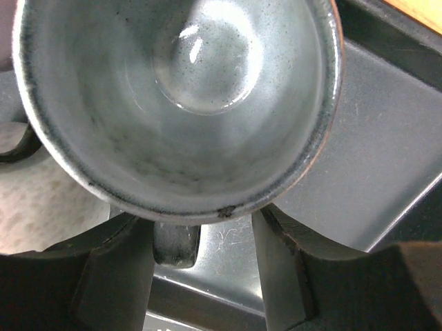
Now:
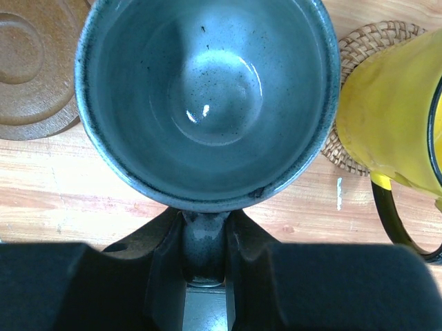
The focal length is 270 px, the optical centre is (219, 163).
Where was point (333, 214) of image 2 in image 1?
out of view
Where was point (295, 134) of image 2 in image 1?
moved
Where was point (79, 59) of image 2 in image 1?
moved
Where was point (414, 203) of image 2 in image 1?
out of view
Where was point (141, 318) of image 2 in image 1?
on the gripper
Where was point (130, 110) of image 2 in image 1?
moved
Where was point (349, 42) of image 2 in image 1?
out of view
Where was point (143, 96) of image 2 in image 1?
moved
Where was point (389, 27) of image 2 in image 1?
out of view
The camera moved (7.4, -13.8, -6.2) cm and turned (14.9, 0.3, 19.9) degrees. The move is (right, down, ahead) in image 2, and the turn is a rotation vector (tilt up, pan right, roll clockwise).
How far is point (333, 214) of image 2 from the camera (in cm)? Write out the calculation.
In image 1: out of view, so can't triangulate
Depth by eye ≈ 20.7 cm
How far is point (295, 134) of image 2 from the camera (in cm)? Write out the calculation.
In image 1: it moved, so can't triangulate
Depth by eye ≈ 10.1 cm
